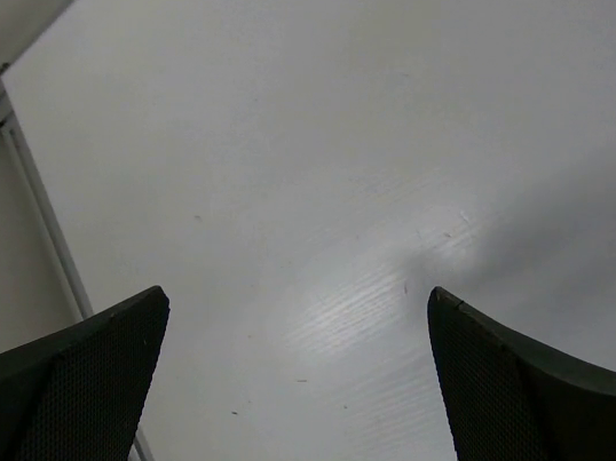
From where the picture was taken, the point at (x=261, y=434) is about 37.4 centimeters away.
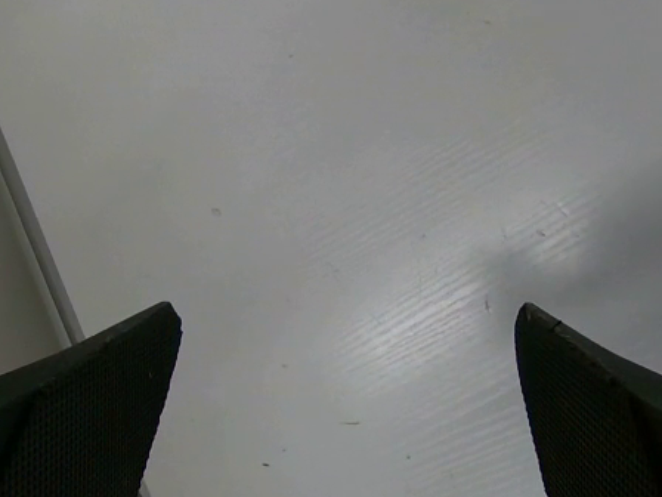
From where the picture was taken, the point at (x=303, y=385) is about 37.9 centimeters away.
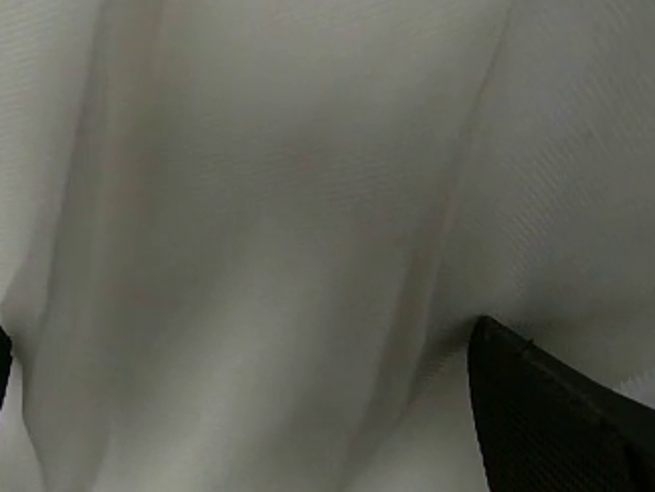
From where the picture was taken, the point at (x=433, y=316) is about 15.0 centimeters away.
